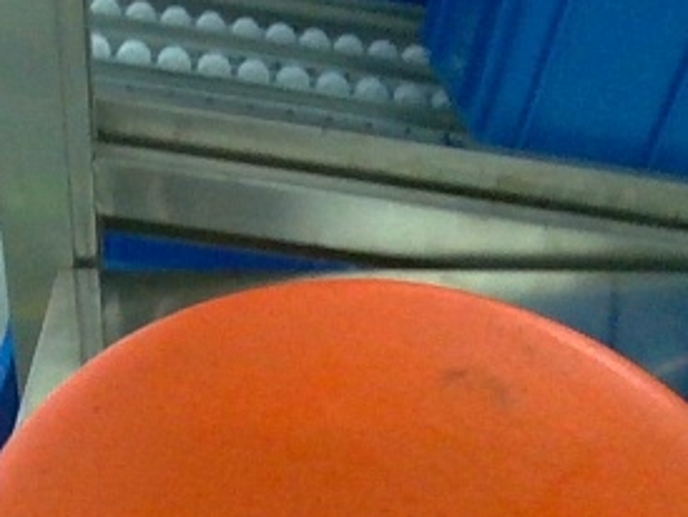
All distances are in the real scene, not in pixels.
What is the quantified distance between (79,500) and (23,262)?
2.090 ft

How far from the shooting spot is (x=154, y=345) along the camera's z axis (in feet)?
0.251

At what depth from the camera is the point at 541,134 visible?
0.803 metres

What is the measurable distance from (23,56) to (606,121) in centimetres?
43.3

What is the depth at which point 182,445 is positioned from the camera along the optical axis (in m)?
0.070

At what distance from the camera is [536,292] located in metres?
0.693

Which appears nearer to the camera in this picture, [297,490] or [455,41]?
[297,490]

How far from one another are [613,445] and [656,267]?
2.333ft

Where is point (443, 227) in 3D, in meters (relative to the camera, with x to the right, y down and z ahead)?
(0.066, -0.021, 0.720)

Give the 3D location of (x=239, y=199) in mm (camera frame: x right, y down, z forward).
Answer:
(-72, -40, 692)

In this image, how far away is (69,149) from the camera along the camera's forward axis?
646 millimetres

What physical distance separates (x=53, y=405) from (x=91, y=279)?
610mm

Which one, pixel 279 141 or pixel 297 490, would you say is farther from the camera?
pixel 279 141

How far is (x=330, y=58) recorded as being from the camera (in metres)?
1.038

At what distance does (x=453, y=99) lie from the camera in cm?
89.0

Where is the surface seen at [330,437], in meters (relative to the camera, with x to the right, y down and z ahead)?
(-0.001, 0.013, 0.071)

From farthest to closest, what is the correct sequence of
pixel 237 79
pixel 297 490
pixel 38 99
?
pixel 237 79
pixel 38 99
pixel 297 490

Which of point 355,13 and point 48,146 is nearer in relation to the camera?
point 48,146

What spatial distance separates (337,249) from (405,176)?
72 mm

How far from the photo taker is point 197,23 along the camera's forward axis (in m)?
1.045

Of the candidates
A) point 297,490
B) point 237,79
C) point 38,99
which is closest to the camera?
point 297,490

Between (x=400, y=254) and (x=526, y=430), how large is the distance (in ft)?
2.143

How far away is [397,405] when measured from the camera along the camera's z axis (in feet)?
0.241
